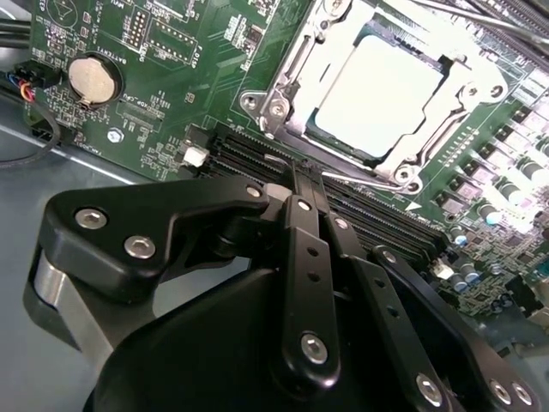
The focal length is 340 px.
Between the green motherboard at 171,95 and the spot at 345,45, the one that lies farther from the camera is the green motherboard at 171,95.
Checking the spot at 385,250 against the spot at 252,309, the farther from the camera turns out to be the spot at 385,250.
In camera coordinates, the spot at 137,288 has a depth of 0.069 metres.
